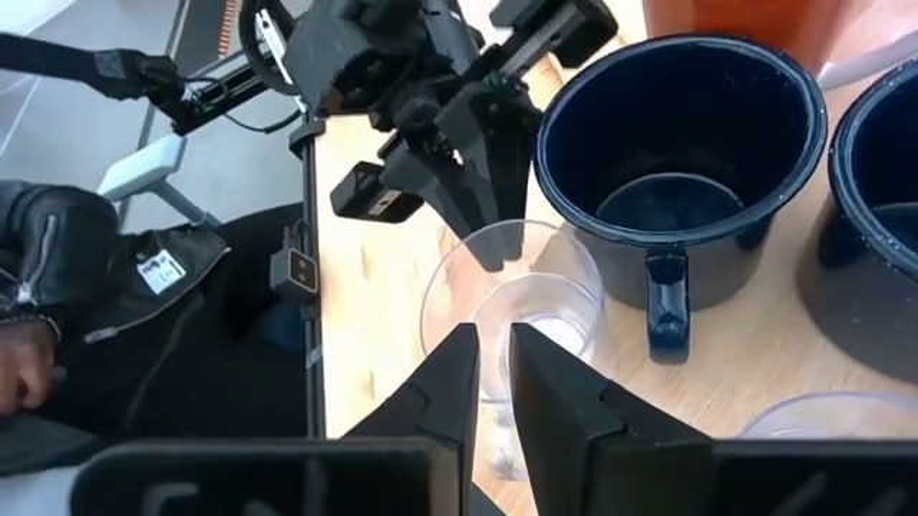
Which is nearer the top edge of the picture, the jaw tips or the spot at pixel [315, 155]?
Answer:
the spot at pixel [315, 155]
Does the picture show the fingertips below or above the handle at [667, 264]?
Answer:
below
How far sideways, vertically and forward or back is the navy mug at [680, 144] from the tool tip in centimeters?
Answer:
10.4 centimetres right, 2.9 centimetres up, 14.7 centimetres forward
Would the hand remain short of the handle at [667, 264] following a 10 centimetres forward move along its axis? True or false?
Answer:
false
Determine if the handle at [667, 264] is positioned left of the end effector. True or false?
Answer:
false
